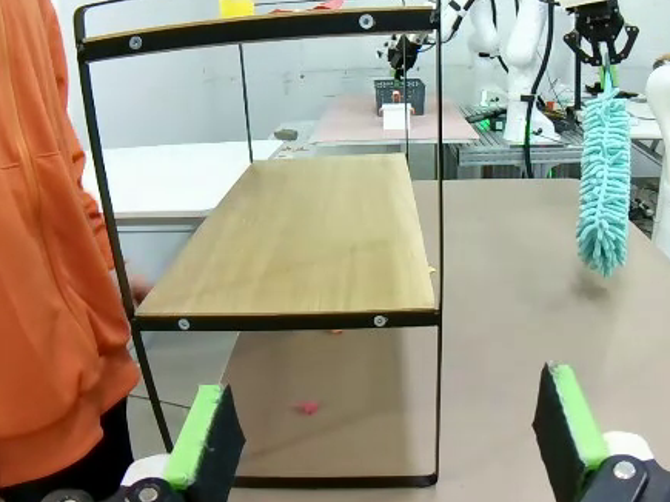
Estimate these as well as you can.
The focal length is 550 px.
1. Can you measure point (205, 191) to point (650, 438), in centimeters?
Best guess: 99.9 centimeters.
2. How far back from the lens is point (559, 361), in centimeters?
52.8 centimeters.
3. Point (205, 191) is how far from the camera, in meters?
1.186 meters, roughly.
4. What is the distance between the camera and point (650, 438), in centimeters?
Close to 40.5 centimeters.
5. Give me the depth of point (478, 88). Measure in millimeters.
It's about 3008 millimeters away.
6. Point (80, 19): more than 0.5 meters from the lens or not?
nope
